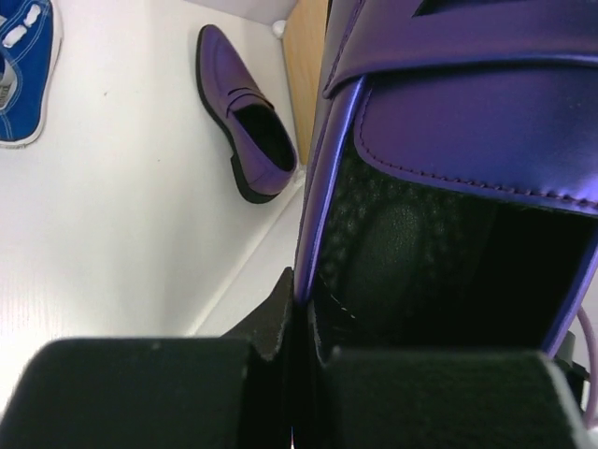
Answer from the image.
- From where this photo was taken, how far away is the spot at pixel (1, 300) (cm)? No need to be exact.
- 41cm
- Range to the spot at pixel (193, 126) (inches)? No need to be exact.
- 23in
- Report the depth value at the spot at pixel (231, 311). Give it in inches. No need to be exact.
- 22in
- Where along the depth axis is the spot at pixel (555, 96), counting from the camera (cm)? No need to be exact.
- 7cm
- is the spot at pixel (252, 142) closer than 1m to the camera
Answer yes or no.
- yes
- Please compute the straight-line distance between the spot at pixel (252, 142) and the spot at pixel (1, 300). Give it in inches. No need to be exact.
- 14in
